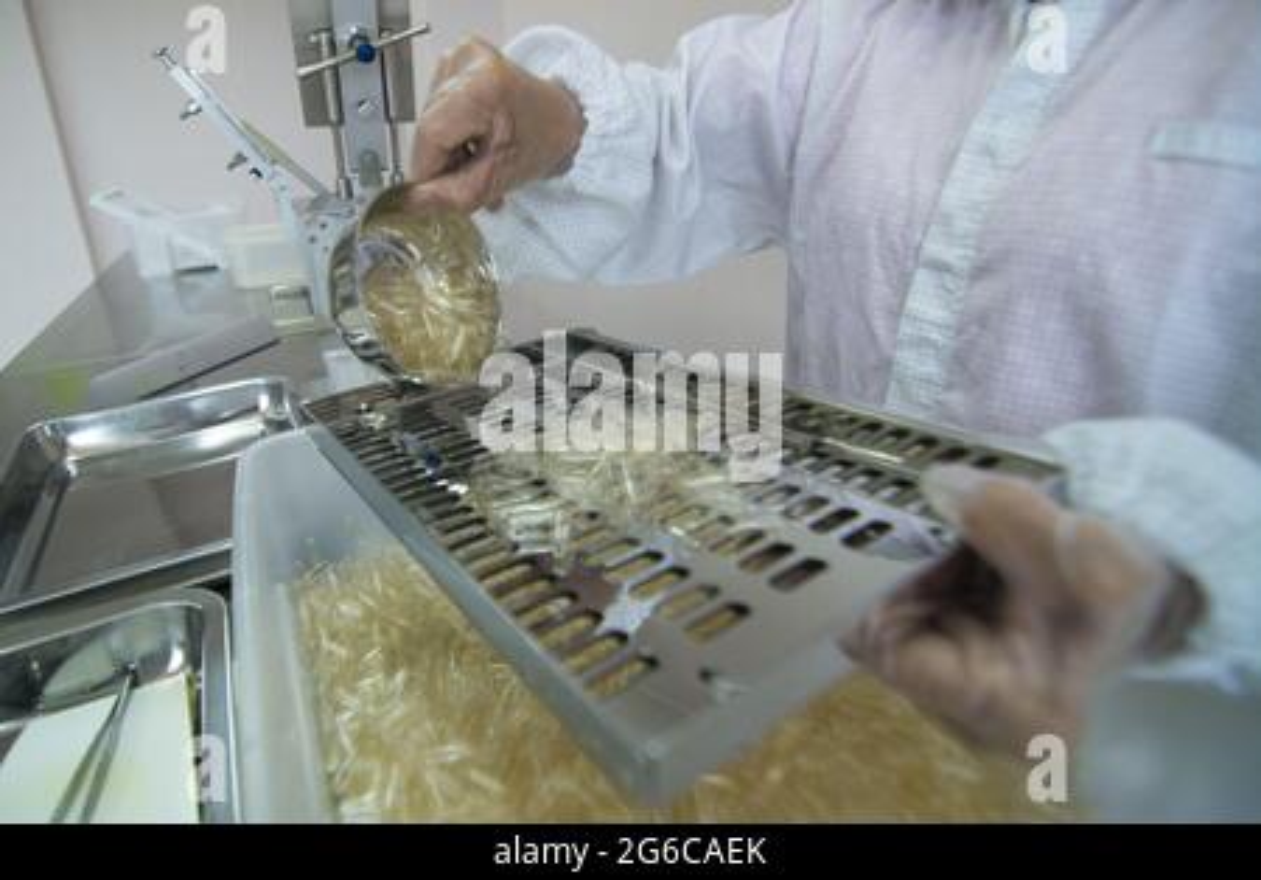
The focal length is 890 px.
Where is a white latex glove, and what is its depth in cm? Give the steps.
Location: (1018, 612)
Edges: (864, 662), (1167, 567)
Apparent size = √((1167 - 864)² + (662 - 567)²) = 318 px
Actual size ≈ 12.9 cm
Depth = focal length · actual size / apparent size = 890 · 12.9 / 318 = 36.1 cm
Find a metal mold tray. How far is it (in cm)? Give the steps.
Location: (657, 584)
Edges: (404, 545), (1049, 477)
Apparent size = √((1049 - 404)² + (545 - 477)²) = 649 px
Actual size ≈ 31.8 cm
Depth = focal length · actual size / apparent size = 890 · 31.8 / 649 = 43.6 cm
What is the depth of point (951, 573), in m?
0.386
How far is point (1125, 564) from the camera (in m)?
0.343
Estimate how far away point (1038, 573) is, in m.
0.360
